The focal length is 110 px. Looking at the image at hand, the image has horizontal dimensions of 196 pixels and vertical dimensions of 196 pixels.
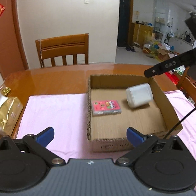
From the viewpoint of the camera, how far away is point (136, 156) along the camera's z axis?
6.4cm

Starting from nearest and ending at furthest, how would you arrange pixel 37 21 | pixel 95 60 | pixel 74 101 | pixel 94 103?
pixel 94 103 → pixel 74 101 → pixel 37 21 → pixel 95 60

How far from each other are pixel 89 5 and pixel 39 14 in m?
0.837

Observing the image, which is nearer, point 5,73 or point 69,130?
point 69,130

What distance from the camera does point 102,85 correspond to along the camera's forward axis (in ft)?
1.375

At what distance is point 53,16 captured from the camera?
139.3 centimetres

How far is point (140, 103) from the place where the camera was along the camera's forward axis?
1.139 ft

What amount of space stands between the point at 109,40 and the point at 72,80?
5.729 feet

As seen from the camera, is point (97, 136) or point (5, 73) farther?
point (5, 73)

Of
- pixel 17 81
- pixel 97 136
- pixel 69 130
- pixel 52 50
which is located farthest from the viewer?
pixel 52 50

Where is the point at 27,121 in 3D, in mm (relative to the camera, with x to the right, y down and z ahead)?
(-231, 75, 311)

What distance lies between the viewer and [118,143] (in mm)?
224

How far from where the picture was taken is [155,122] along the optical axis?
0.319 m

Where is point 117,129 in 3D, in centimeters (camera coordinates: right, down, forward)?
(5.4, 8.5, 29.9)

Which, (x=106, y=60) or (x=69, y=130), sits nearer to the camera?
(x=69, y=130)

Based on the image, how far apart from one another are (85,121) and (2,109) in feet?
0.903

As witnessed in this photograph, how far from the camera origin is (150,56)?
9.647 feet

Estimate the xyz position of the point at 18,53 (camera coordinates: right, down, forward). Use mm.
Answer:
(-1422, -835, 1540)

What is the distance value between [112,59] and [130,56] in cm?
89.7

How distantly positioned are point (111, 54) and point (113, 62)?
0.204m

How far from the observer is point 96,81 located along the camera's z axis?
404 mm

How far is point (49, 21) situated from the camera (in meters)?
1.440

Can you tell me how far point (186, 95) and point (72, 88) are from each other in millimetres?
651
